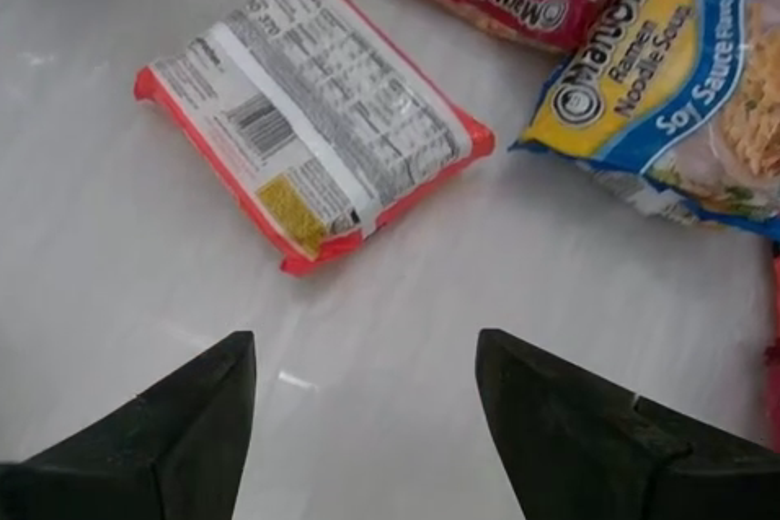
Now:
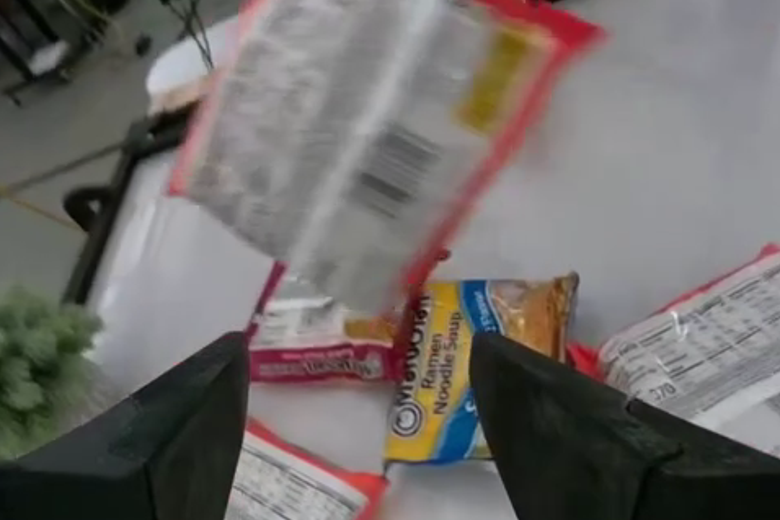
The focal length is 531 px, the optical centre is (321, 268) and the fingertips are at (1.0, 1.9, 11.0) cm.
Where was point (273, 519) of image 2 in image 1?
[353, 117]
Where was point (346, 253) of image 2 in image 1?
out of view
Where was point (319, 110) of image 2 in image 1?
out of view
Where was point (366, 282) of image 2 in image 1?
out of view
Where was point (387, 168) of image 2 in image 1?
out of view
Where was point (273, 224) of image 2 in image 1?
out of view
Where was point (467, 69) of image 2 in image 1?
out of view
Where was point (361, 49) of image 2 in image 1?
out of view
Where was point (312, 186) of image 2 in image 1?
out of view
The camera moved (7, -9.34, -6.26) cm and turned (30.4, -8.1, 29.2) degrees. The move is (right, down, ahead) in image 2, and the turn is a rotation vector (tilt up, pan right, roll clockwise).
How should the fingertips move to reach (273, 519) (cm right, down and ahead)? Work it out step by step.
Match in image 1: (353, 117)
Lens distortion: small
With the camera's turn undone = (353, 117) rotated by (-30.4, 8.1, -29.2) degrees = (421, 378)
Parallax in x = 421 − 273 = 148 px
Pixels from centre = 421 − 321 = 100 px
Depth = (focal length × move right − pixels from centre × move ahead) ÷ parallax = (531 × 7 − 100 × (-6.26)) ÷ 148 = (3717 − (-626)) ÷ 148 = 4343 ÷ 148 = 29.3 cm
Right of the camera = (x − centre x) × depth ÷ focal length = (273 − 321) × 29.3 ÷ 531 = -2.6 cm
Down from the camera = (y − centre y) × depth ÷ focal length = (519 − 268) × 29.3 ÷ 531 = 13.8 cm
From the fingertips = (right, down, depth) − fingertips = (-2.6, 13.8, 29.3) − (1.0, 1.9, 11.0) = (-3.6, 11.9, 18.3) cm
Is that point where the fingertips would close? no
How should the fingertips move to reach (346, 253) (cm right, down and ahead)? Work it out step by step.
Match in image 1: out of view, so can't triangulate
Estimated depth ≈ 20.2 cm
Right of the camera = (x − centre x) × depth ÷ focal length = (346 − 321) × 20.2 ÷ 531 = 1.0 cm
Down from the camera = (y − centre y) × depth ÷ focal length = (253 − 268) × 20.2 ÷ 531 = -0.6 cm
From the fingertips = (right, down, depth) − fingertips = (1.0, -0.6, 20.2) − (1.0, 1.9, 11.0) = (0.0, -2.5, 9.2) cm
Is that point where the fingertips would close? no
